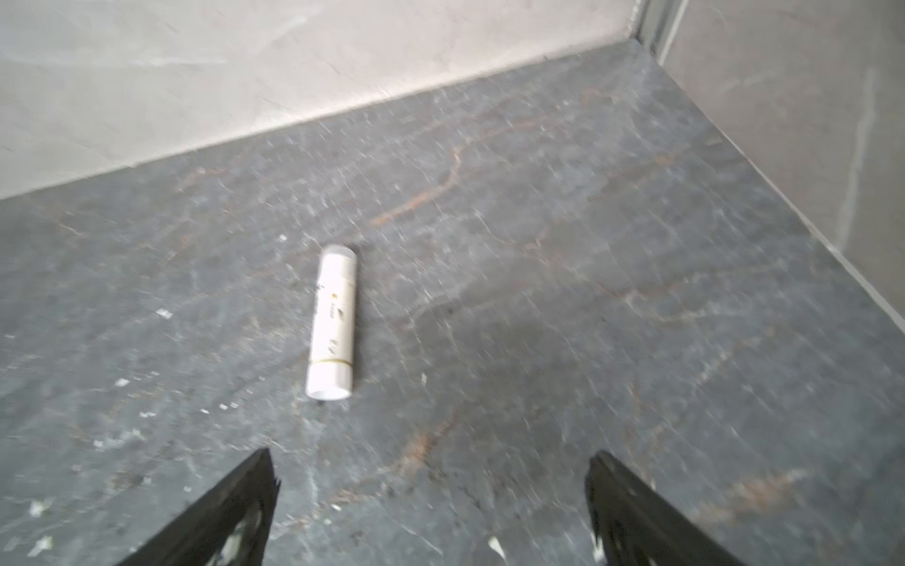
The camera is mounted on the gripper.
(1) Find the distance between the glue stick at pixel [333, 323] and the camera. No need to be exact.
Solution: about 20 cm
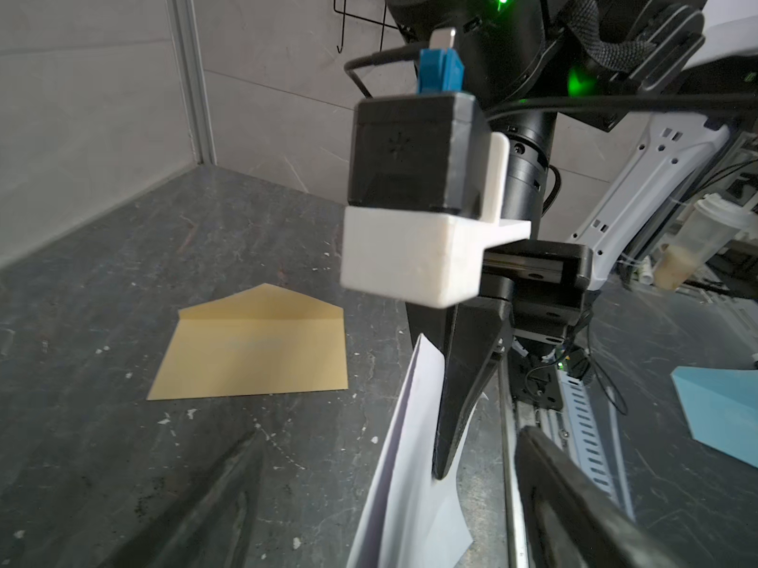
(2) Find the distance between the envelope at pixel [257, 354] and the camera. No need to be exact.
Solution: about 41 cm
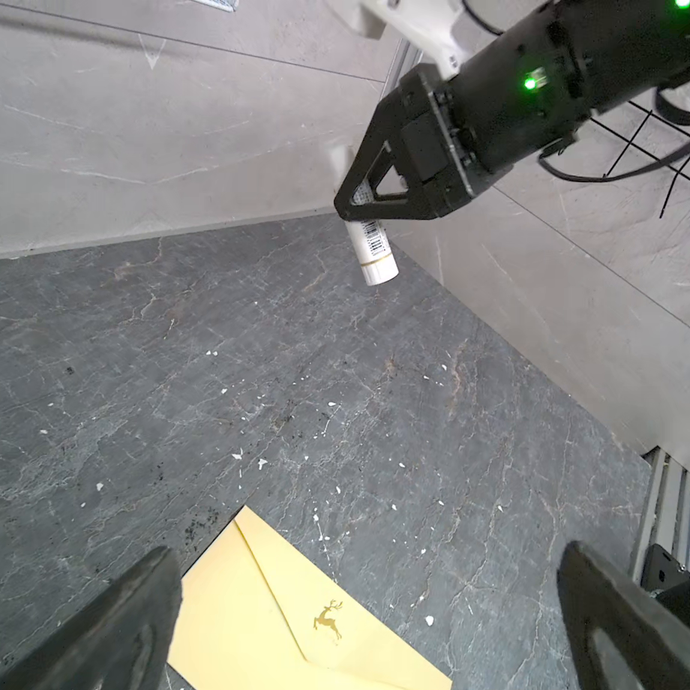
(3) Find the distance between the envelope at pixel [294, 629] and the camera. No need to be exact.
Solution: about 31 cm
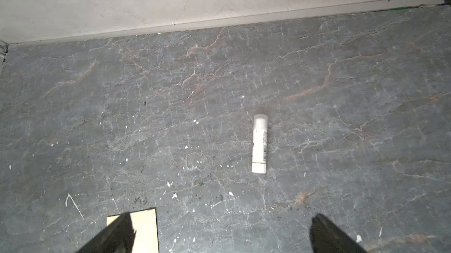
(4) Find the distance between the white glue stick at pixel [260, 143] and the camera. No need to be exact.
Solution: about 33 cm
